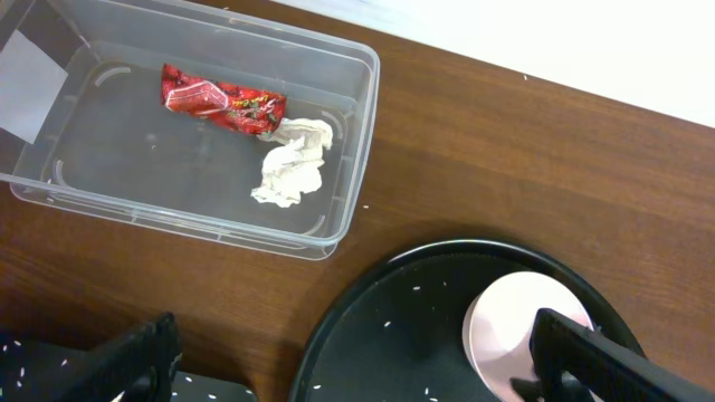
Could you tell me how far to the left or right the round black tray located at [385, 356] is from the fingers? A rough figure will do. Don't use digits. three centimetres to the right
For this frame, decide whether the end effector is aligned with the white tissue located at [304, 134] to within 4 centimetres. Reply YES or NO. NO
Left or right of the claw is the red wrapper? left
